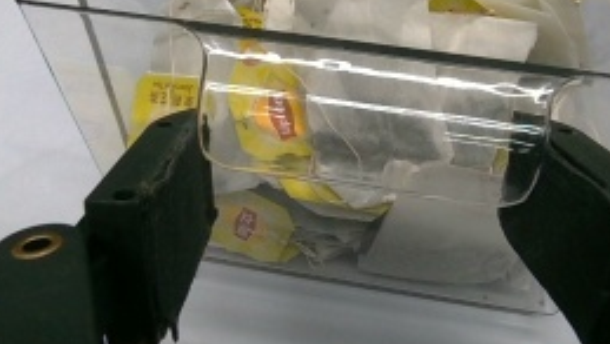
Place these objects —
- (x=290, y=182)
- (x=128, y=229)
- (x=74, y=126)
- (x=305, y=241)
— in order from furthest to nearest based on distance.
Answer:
(x=74, y=126) → (x=305, y=241) → (x=290, y=182) → (x=128, y=229)

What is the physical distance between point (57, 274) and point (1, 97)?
199 mm

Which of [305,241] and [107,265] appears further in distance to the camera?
[305,241]

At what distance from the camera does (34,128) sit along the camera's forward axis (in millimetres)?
216

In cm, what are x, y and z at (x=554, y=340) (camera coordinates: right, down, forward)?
(8.1, 5.5, 16.9)

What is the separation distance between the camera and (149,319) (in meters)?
0.077

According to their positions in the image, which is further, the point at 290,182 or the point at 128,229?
the point at 290,182

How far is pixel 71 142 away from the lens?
212mm

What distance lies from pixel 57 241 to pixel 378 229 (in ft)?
0.272

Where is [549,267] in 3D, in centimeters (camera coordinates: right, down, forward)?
(4.1, 1.6, 8.7)

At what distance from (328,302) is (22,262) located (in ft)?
0.399

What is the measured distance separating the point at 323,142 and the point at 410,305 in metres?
0.093

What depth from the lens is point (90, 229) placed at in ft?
0.235

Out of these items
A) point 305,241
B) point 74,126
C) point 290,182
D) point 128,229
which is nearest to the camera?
point 128,229

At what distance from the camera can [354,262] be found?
162 millimetres

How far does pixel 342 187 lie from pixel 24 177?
0.146 metres

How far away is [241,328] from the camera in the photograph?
0.169m

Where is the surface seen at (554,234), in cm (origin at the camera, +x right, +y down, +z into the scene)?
(4.1, 1.0, 8.5)

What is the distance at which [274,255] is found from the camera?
164mm

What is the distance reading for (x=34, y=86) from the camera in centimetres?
23.2

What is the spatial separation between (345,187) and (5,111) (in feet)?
0.584

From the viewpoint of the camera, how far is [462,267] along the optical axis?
0.147m
